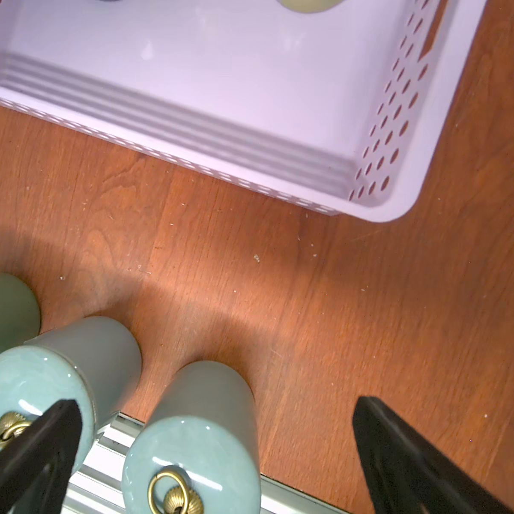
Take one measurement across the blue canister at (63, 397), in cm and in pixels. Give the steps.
Actual span ≈ 7.3 cm
Edge pixels: (1, 353), (105, 427)
Span in the image = √((105 - 1)² + (427 - 353)²) = 128 px
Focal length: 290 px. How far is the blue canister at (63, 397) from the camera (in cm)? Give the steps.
Depth = focal length × actual span / span in the image = 290 × 7.3 / 128 = 16.5 cm
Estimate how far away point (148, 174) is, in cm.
24.2
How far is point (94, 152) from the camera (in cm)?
24.6
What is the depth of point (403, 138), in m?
0.154
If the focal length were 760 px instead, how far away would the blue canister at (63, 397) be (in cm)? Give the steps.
Depth = focal length × actual span / span in the image = 760 × 7.3 / 128 = 43.3 cm
